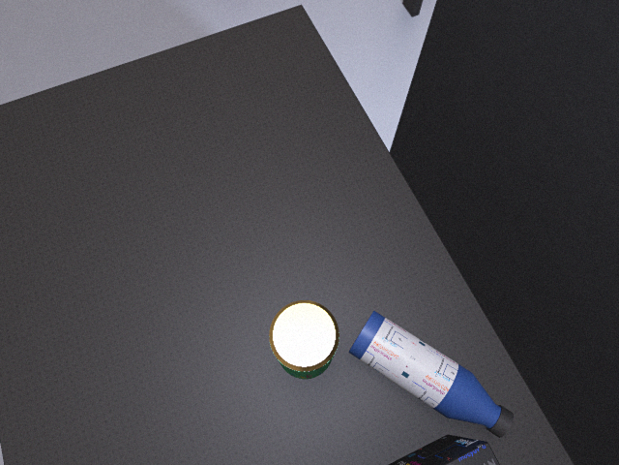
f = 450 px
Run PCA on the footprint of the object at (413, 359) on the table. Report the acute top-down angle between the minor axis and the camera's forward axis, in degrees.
33 degrees.
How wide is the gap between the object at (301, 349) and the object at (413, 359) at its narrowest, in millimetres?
16 mm.
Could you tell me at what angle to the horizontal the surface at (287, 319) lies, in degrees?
0 degrees.
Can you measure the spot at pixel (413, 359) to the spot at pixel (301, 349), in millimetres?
135 mm.
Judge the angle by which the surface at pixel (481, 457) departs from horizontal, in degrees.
0 degrees.
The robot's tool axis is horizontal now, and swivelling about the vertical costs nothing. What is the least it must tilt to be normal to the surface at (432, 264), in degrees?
90 degrees.
